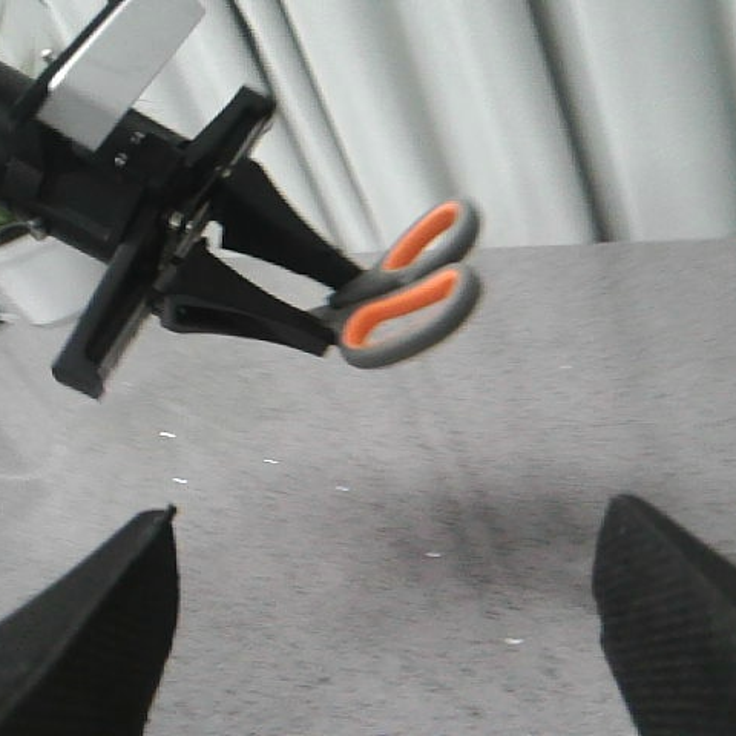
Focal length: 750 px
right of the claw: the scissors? Yes
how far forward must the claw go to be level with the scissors About 0.20 m
